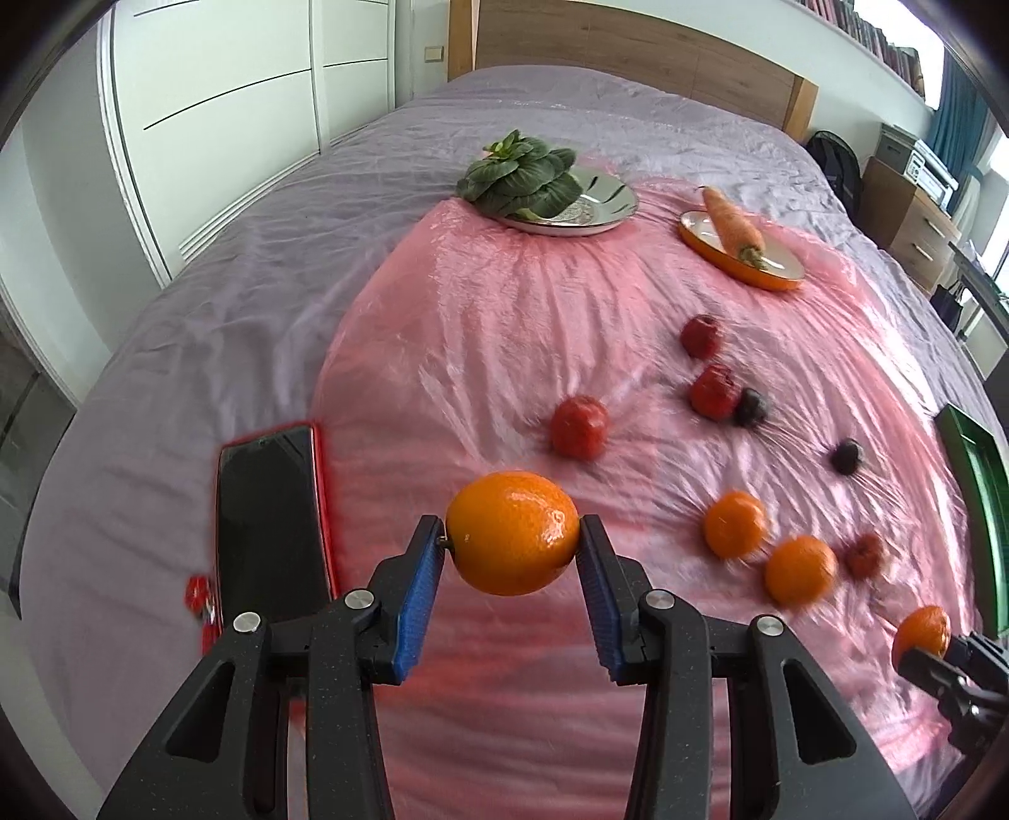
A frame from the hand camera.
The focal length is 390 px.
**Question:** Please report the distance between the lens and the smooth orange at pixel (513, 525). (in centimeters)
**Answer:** The camera is 10.1 centimeters from the smooth orange at pixel (513, 525).

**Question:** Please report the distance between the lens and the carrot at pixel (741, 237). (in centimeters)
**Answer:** The camera is 32.8 centimeters from the carrot at pixel (741, 237).

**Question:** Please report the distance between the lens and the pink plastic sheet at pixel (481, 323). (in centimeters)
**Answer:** The camera is 23.7 centimeters from the pink plastic sheet at pixel (481, 323).

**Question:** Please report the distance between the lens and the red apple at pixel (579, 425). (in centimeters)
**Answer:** The camera is 18.9 centimeters from the red apple at pixel (579, 425).

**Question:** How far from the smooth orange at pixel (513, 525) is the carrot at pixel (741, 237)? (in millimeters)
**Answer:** roughly 411 millimeters

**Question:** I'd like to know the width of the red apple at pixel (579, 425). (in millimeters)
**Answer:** Something like 30 millimeters.

